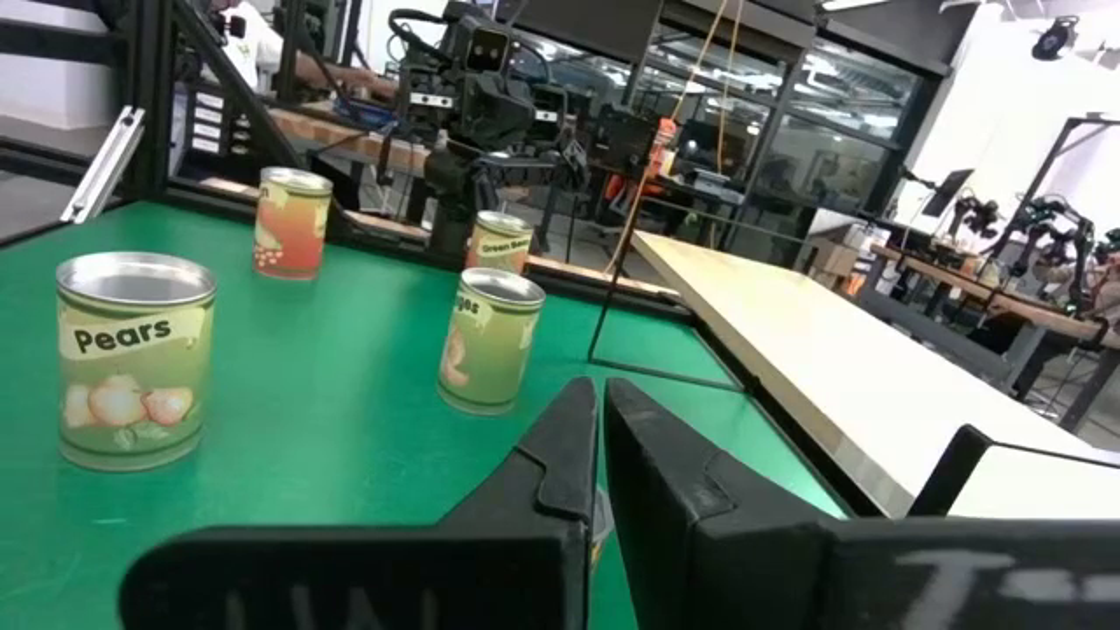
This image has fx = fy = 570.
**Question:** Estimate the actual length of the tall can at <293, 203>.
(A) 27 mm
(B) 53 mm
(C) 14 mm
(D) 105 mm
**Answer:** (D) 105 mm

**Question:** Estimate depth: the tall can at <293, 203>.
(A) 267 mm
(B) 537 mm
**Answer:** (B) 537 mm

